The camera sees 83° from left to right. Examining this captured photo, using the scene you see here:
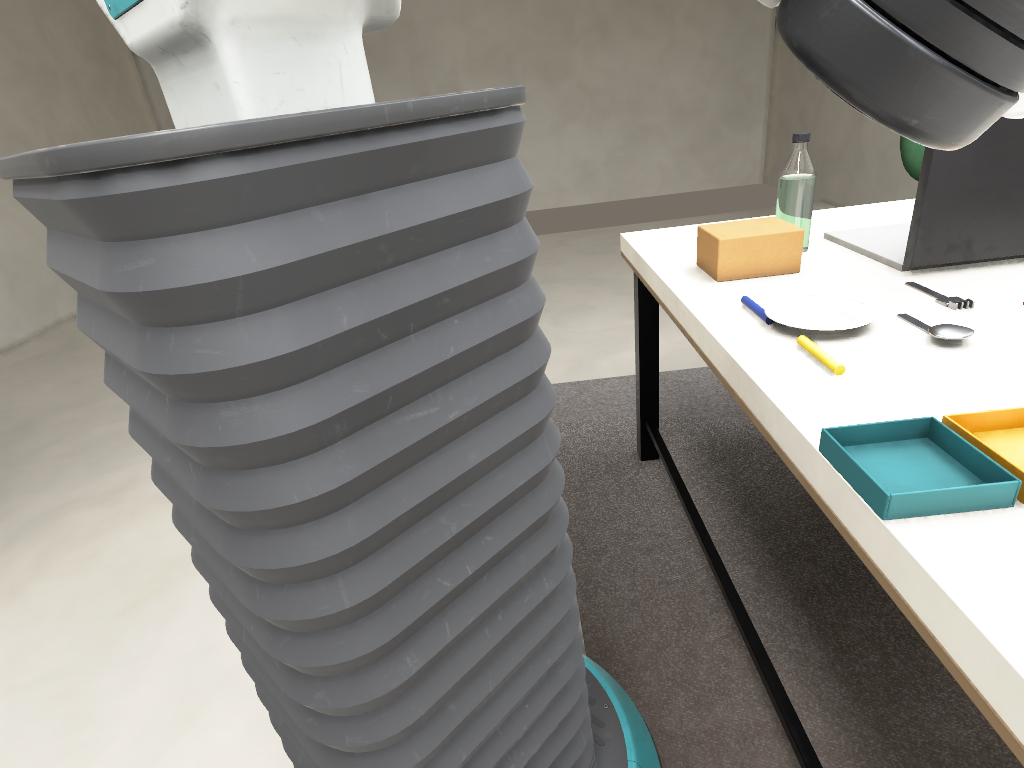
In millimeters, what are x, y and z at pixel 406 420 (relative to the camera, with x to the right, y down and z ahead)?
(-80, 28, 441)

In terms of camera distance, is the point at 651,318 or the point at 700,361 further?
the point at 700,361

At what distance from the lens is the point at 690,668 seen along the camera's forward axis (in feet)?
4.040

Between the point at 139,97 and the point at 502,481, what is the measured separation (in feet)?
22.206

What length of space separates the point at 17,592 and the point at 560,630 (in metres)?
1.835

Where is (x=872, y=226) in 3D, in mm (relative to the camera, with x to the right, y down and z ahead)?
(892, -390, 1439)

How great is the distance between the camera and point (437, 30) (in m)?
5.492

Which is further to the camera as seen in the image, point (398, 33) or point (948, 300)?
point (398, 33)

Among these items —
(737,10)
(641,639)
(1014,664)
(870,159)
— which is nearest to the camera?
(1014,664)

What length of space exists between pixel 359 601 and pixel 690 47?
6.452 m

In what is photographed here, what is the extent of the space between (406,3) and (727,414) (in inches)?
204.81

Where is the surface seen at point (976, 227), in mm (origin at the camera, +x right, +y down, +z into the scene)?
(851, -287, 1066)

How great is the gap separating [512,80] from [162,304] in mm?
6111

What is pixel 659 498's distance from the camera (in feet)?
5.706

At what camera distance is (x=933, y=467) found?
0.591 metres

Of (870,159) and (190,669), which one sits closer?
(190,669)

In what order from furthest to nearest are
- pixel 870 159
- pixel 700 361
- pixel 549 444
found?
pixel 870 159 > pixel 700 361 > pixel 549 444

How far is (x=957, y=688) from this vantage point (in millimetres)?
1130

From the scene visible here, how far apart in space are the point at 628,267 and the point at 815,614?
9.653ft

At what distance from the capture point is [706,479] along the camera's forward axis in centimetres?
179.5

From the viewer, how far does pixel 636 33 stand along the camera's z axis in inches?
218.18

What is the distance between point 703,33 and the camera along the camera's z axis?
555.5cm

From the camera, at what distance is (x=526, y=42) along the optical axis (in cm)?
555.3
